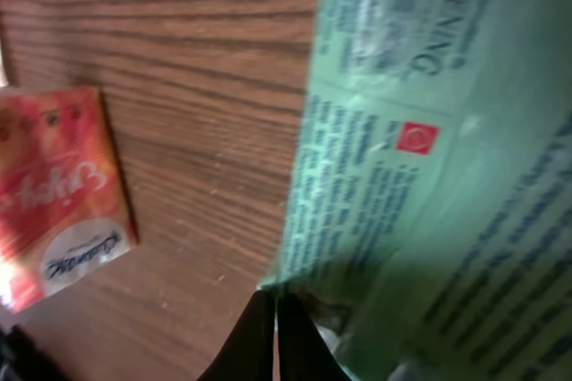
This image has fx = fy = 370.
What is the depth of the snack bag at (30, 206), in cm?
13.3
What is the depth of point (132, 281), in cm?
18.7
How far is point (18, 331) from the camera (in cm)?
42.1
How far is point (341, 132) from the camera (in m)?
0.078
